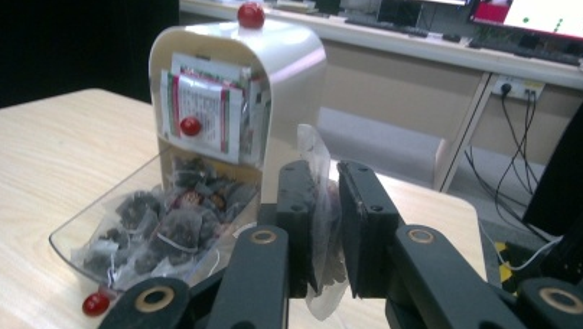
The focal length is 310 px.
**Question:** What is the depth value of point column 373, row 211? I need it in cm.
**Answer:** ~7.4 cm

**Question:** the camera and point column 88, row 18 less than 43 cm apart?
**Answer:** No

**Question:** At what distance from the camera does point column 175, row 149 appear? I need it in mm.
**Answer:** ~331 mm

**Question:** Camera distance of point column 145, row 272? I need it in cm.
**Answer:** ~24.1 cm

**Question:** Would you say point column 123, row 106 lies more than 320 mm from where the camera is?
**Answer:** Yes

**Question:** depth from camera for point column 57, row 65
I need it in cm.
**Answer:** ~105.1 cm

